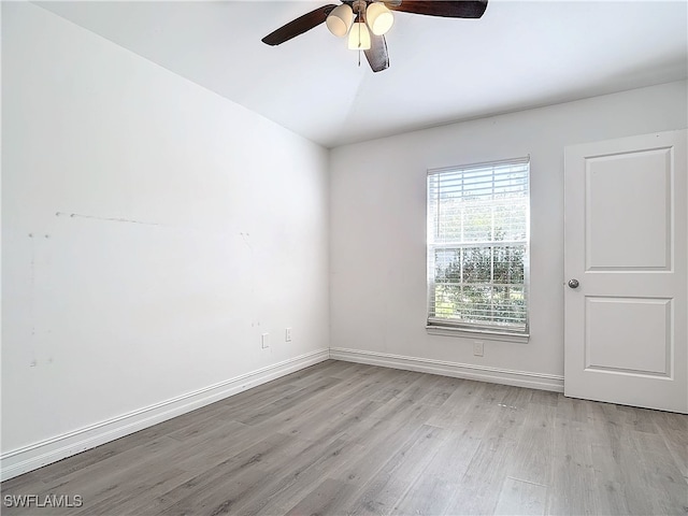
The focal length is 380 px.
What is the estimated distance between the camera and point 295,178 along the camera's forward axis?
401cm

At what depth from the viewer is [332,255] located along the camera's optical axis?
4.51m

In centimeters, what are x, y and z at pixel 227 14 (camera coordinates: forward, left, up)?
(242, 73, 153)

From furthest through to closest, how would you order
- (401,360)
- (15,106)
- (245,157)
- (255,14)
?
(401,360) → (245,157) → (255,14) → (15,106)

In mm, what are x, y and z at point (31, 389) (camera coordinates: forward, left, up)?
(2039, 1656, -698)

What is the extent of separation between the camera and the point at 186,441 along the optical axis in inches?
93.6

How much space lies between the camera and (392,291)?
4.11 meters

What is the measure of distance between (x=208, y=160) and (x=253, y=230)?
2.36 ft

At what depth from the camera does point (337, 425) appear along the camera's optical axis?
2615 mm

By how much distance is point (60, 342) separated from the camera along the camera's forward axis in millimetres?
2160

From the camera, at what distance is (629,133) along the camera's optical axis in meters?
3.08

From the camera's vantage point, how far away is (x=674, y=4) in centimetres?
225

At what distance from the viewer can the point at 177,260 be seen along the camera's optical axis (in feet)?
9.21

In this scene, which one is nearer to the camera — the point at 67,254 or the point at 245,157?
the point at 67,254

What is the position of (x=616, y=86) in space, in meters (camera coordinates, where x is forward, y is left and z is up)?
(3.03, -2.14, 1.35)

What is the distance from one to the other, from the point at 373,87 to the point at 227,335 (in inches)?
96.2

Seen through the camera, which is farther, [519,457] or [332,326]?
[332,326]

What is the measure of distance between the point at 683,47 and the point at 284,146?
315 cm

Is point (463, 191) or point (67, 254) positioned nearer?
point (67, 254)

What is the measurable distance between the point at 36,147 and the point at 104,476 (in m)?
1.78

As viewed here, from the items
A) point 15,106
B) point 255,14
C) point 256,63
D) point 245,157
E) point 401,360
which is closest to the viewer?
point 15,106

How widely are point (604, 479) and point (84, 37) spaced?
3.77 meters

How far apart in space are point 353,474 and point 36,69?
276 cm
